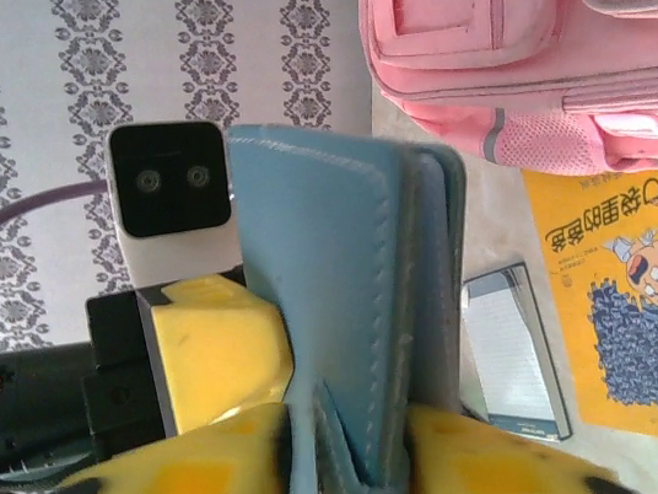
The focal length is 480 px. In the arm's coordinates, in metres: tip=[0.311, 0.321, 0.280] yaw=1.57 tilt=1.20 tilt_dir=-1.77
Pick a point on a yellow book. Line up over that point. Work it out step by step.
Yellow book: pixel (637, 289)
Where the gripper would land: right of the picture
Gap right in the picture ≈ -0.125 m
Gap up in the picture ≈ -0.052 m
Picture right, in the arm's axes = (cos(yaw), sin(yaw)) = (cos(1.57), sin(1.57)) = (0.001, 1.000)
Picture up, in the arm's axes = (-sin(yaw), cos(yaw)) = (-1.000, 0.001)
Move = gap right × picture right + gap up × picture up = -0.125 × (0.001, 1.000) + (-0.052) × (-1.000, 0.001) = (0.052, -0.125) m
Goal = tip + move = (0.311, 0.321) + (0.052, -0.125) = (0.363, 0.196) m
Distance to move = √(0.052² + (-0.125)²) = 0.135 m
Lined up to begin with (within 0.02 m)? 0.135 ≥ 0.02, so no
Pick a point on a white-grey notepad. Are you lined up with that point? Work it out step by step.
White-grey notepad: pixel (512, 348)
Where the gripper would land: right of the picture
Gap right in the picture ≈ -0.230 m
Gap up in the picture ≈ -0.145 m
Picture right, in the arm's axes = (cos(yaw), sin(yaw)) = (cos(1.57), sin(1.57)) = (0.001, 1.000)
Picture up, in the arm's axes = (-sin(yaw), cos(yaw)) = (-1.000, 0.001)
Move = gap right × picture right + gap up × picture up = -0.230 × (0.001, 1.000) + (-0.145) × (-1.000, 0.001) = (0.145, -0.230) m
Goal = tip + move = (0.311, 0.321) + (0.145, -0.230) = (0.456, 0.091) m
Distance to move = √(0.145² + (-0.230)²) = 0.272 m
Lined up (within 0.02 m)? 0.272 ≥ 0.02, so no
